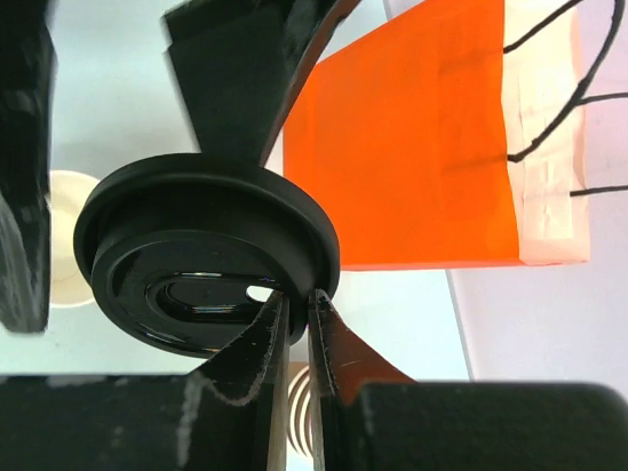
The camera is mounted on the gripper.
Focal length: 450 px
Q: How far apart, point to point, are pixel <64, 261> and pixel <13, 242>, in inches?
A: 11.7 inches
Q: What's the 3D distance pixel <606, 240> to pixel <304, 79>, in inches?
A: 20.4 inches
Q: Guess how far pixel <606, 240> is from the lens. Report lengths in inches.
A: 21.0 inches
